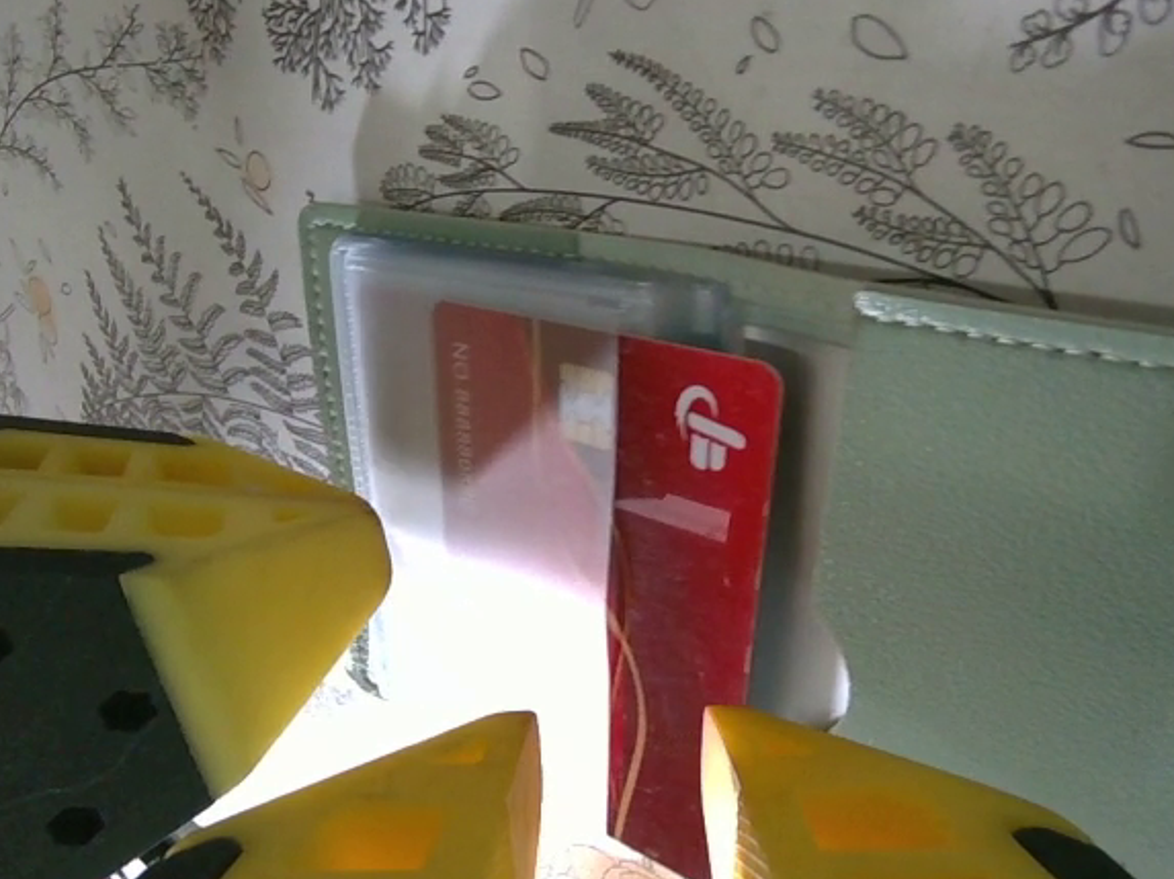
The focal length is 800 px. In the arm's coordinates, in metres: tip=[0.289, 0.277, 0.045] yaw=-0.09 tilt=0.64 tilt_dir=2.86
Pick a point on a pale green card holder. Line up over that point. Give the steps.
Pale green card holder: at (1031, 543)
Going straight down, the gripper lands at: (712, 659)
Offset right in the image ≈ 0.035 m
Offset up in the image ≈ 0.022 m
Image right, in the arm's axes = (cos(yaw), sin(yaw)) = (cos(-0.09), sin(-0.09)) = (0.996, -0.090)
Image up, in the arm's axes = (-sin(yaw), cos(yaw)) = (0.090, 0.996)
Move = offset right · image right + offset up · image up = 0.035 · (0.996, -0.090) + 0.022 · (0.090, 0.996) = (0.037, 0.019) m
Goal = tip + move = (0.289, 0.277) + (0.037, 0.019) = (0.326, 0.296) m
Distance to move = √(0.037² + 0.019²) = 0.042 m
Lined up before the move (within 0.02 m)? 0.042 ≥ 0.02, so no
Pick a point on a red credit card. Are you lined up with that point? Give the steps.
Red credit card: at (699, 410)
Going straight down, the gripper lands at: (712, 659)
Offset right in the image ≈ -0.001 m
Offset up in the image ≈ 0.036 m
Image right, in the arm's axes = (cos(yaw), sin(yaw)) = (cos(-0.09), sin(-0.09)) = (0.996, -0.090)
Image up, in the arm's axes = (-sin(yaw), cos(yaw)) = (0.090, 0.996)
Move = offset right · image right + offset up · image up = -0.001 · (0.996, -0.090) + 0.036 · (0.090, 0.996) = (0.002, 0.036) m
Goal = tip + move = (0.289, 0.277) + (0.002, 0.036) = (0.291, 0.313) m
Distance to move = √(0.002² + 0.036²) = 0.036 m
Lined up (within 0.02 m)? 0.036 ≥ 0.02, so no
